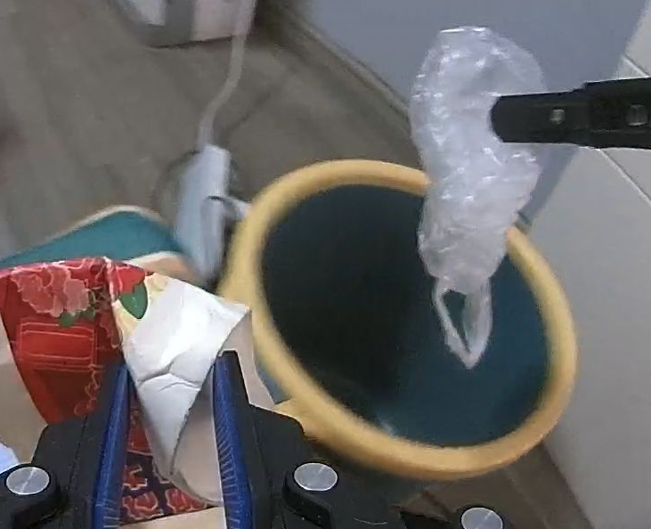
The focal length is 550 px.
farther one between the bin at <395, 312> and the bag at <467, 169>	bin
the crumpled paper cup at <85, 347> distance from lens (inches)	5
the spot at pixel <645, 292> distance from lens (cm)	47
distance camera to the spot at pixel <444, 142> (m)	0.22
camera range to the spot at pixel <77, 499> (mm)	73
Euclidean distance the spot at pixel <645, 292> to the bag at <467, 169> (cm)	37
